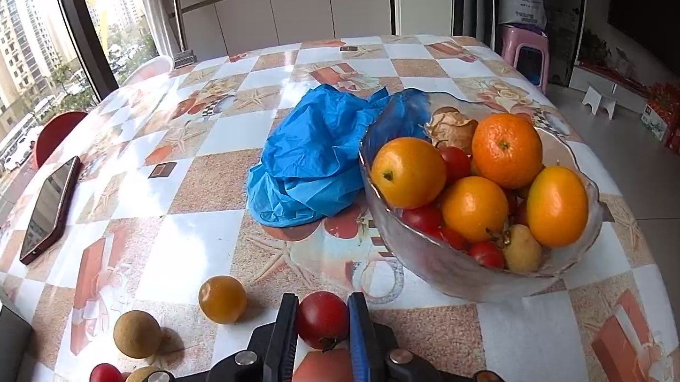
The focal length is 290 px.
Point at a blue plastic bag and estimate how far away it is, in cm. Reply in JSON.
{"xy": [305, 178], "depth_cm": 15.8}
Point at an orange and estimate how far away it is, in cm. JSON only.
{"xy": [407, 173], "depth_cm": 11.5}
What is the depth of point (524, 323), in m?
0.112
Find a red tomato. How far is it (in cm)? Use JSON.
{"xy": [321, 324], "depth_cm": 11.0}
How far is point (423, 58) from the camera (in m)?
0.318
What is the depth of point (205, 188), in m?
0.199
